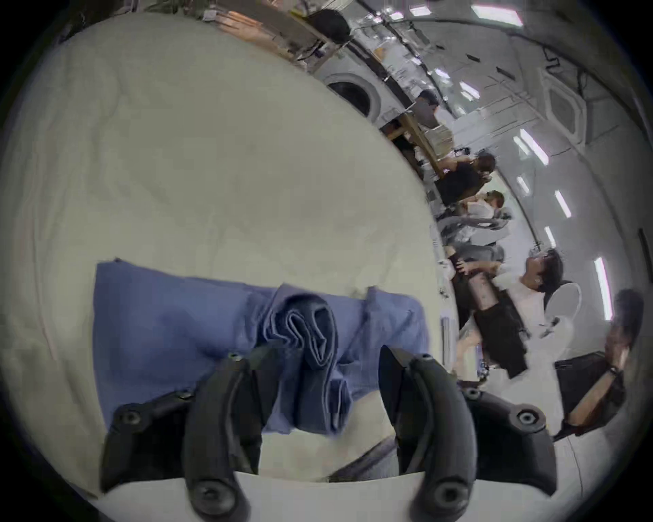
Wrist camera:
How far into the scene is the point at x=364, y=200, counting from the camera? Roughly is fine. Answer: 39 centimeters.
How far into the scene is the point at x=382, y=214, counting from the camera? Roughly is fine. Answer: 44 centimeters.
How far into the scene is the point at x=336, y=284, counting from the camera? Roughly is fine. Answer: 25 centimeters.
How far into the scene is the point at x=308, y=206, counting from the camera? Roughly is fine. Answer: 26 centimeters.
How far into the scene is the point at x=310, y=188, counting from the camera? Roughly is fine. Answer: 28 centimeters.
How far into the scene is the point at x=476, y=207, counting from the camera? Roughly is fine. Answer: 156 centimeters.
